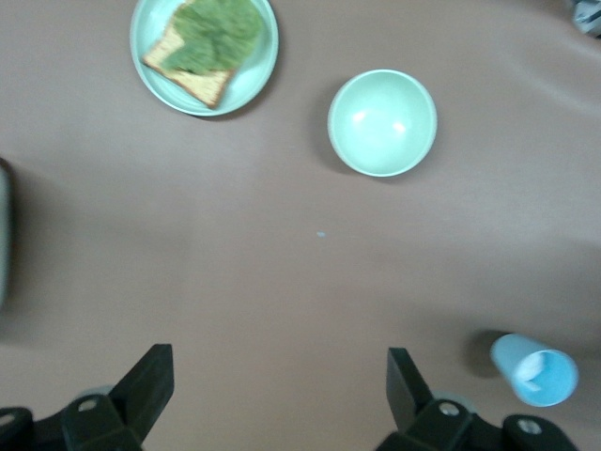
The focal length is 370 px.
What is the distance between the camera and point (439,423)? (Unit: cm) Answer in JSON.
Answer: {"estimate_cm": 10.1}
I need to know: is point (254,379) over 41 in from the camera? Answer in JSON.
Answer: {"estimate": false}
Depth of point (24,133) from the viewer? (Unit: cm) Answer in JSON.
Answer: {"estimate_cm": 53.3}
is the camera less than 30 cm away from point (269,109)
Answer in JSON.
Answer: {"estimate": false}
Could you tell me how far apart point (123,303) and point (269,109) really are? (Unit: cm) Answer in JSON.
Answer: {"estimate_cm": 36.8}
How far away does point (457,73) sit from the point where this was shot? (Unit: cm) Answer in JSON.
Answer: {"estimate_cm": 50.4}
